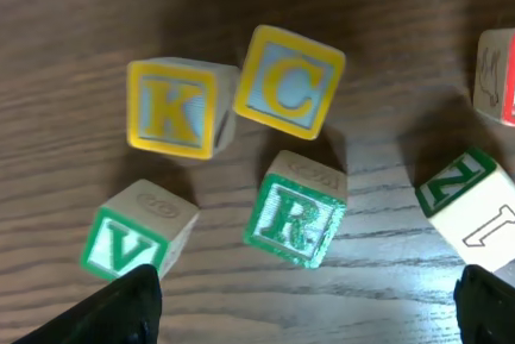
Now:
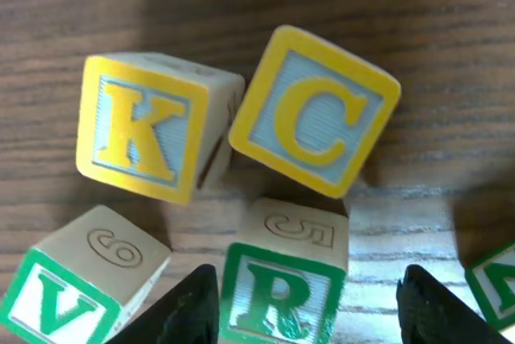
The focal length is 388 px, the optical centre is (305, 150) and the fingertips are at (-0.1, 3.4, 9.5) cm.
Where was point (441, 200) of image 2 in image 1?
[396, 142]
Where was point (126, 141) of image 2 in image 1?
[163, 118]
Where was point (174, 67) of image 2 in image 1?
[188, 64]
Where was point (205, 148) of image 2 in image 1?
[217, 117]
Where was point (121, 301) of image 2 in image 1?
[169, 239]
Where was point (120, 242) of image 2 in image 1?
[161, 202]
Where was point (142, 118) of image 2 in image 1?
[172, 101]
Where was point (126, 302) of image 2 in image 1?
[172, 240]
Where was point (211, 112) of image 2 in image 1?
[218, 91]
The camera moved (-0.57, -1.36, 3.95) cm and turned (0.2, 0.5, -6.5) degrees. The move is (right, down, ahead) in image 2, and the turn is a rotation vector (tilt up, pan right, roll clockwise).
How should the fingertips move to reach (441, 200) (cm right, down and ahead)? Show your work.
Match in image 1: (396, 142)
Lens distortion: small
Corrected for the turn = (396, 142) rotated by (-0.2, -0.5, 6.5) degrees = (393, 154)
Parallax in x = 393 - 441 = -48 px
Pixels from centre = 393 - 305 = 88 px
Depth = (focal length * move right - pixels from centre * move ahead) / parallax = (388 * (-0.57) - 88 * 3.95) / (-48) = (-221.16 - 347.6) / (-48) = -568.76 / (-48) = 11.8 cm
Right of the camera = (x - centre x) * depth / focal length = (441 - 305) * 11.8 / 388 = 4.1 cm
Down from the camera = (y - centre y) * depth / focal length = (200 - 150) * 11.8 / 388 = 1.5 cm
Offset = (right, down, depth) - fingertips = (4.1, 1.5, 11.8) - (-0.1, 3.4, 9.5) = (4.2, -1.9, 2.3) cm
If I closed now, would that point be between the fingertips? no
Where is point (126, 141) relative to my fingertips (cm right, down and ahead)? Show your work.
Match in image 1: (163, 118)
Lens distortion: small
Corrected for the turn = (163, 118) rotated by (-0.2, -0.5, 6.5) degrees = (164, 103)
Parallax in x = 164 - 126 = 38 px
Pixels from centre = 164 - 305 = -141 px
Depth = (focal length * move right - pixels from centre * move ahead) / parallax = (388 * (-0.57) - (-141) * 3.95) / 38 = (-221.16 - (-556.95)) / 38 = 335.79 / 38 = 8.8 cm
Right of the camera = (x - centre x) * depth / focal length = (126 - 305) * 8.8 / 388 = -4.1 cm
Down from the camera = (y - centre y) * depth / focal length = (141 - 150) * 8.8 / 388 = -0.2 cm
Offset = (right, down, depth) - fingertips = (-4.1, -0.2, 8.8) - (-0.1, 3.4, 9.5) = (-4.0, -3.6, -0.7) cm
If I closed now, would that point be between the fingertips? no
